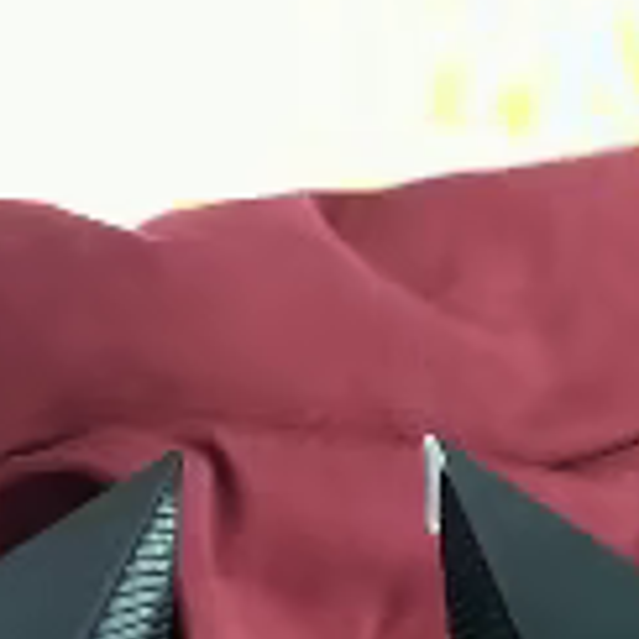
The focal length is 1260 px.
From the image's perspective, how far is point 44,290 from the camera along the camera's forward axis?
8.41 inches

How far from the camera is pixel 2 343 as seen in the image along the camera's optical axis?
0.209 m

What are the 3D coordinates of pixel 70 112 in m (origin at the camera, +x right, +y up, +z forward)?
(-0.049, 0.040, 0.245)

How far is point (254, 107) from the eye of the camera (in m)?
0.273

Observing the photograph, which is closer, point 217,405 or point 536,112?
point 217,405

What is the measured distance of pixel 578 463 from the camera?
0.314 metres

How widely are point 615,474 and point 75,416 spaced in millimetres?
154

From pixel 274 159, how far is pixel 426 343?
2.06 inches

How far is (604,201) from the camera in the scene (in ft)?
1.062

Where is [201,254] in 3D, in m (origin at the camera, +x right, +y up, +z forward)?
(-0.022, 0.012, 0.235)

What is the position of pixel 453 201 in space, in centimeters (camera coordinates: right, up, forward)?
(3.2, 2.8, 29.8)

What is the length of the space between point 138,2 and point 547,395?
0.133 metres

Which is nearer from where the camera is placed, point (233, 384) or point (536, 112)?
point (233, 384)

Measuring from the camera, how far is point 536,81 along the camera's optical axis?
0.328 m

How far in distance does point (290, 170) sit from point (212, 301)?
56mm

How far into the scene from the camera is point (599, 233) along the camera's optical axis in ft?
1.051

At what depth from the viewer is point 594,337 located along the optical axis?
0.315 m

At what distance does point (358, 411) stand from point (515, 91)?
0.361 ft

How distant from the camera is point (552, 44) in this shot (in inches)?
13.07

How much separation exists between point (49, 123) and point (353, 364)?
7.7 centimetres
